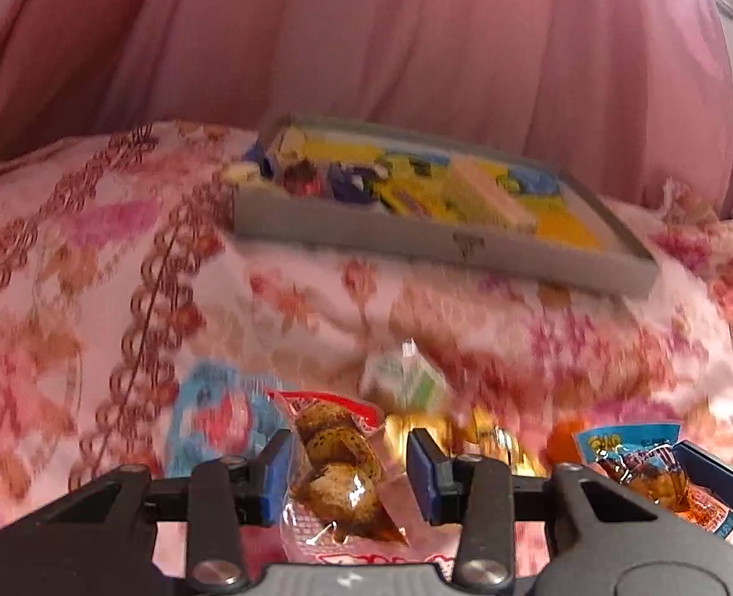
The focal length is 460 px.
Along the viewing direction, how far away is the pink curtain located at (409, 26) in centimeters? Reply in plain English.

Roughly 54.1cm.

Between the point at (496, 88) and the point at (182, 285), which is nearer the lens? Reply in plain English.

Looks like the point at (182, 285).

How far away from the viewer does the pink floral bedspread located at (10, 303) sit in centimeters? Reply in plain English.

Roughly 24.7cm from the viewpoint.

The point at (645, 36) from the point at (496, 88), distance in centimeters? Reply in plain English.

They're about 23.7cm apart.

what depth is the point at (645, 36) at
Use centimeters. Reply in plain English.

The point at (645, 36) sits about 43.3cm away.

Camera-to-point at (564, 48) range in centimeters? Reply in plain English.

It's about 56.8cm away.

